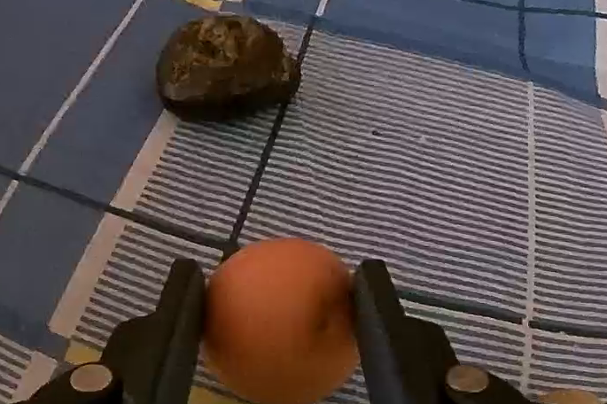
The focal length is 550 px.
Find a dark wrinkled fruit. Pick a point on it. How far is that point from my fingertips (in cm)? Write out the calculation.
Where the fingertips would meet: pixel (282, 279), depth ≈ 12.9 cm
Dark wrinkled fruit: pixel (222, 65), depth ≈ 17.7 cm
Forward = object depth − fingertip depth = 17.7 − 12.9 = 4.8 cm
Right of the fingertips ≈ -1.9 cm
Down from the fingertips ≈ -5.8 cm
Distance = √(forward² + right² + down²) = √(4.8² + (-1.9)² + (-5.8)²) = 7.8 cm
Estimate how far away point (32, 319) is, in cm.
13.7
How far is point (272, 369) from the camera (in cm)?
10.7
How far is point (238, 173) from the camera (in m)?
0.18
